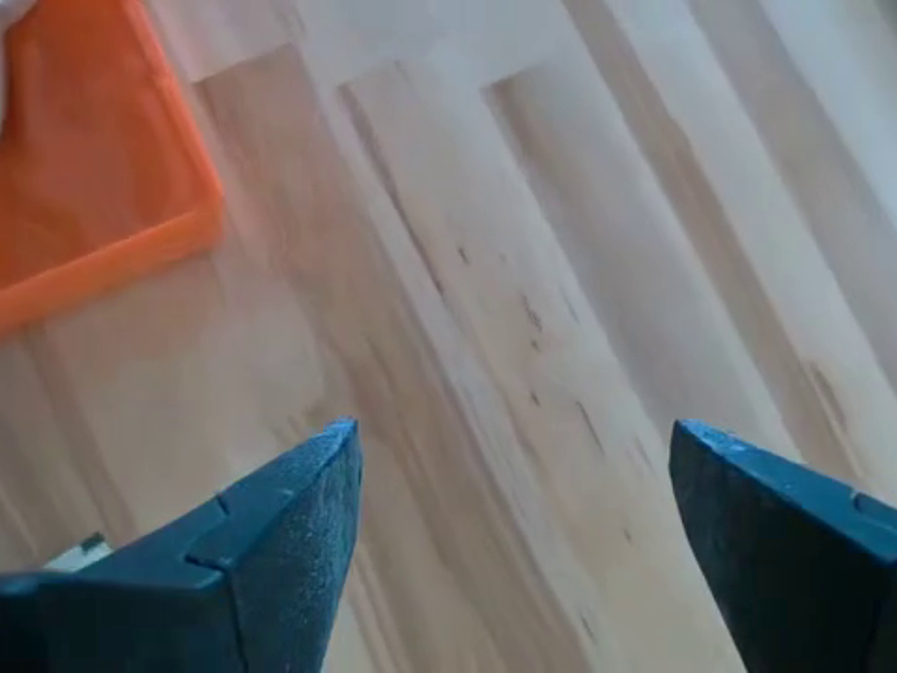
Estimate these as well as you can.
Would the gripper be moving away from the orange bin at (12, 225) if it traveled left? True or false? false
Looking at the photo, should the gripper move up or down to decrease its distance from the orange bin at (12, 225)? up
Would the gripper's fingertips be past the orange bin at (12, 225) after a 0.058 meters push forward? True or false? false
